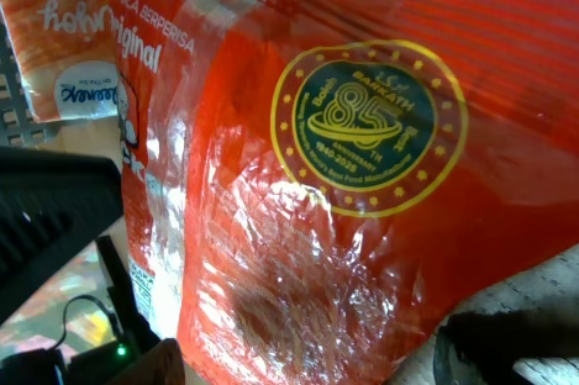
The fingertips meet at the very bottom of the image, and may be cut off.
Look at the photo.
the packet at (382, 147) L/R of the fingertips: Right
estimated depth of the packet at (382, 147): 56 mm
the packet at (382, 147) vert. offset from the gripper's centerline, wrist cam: 57 mm up
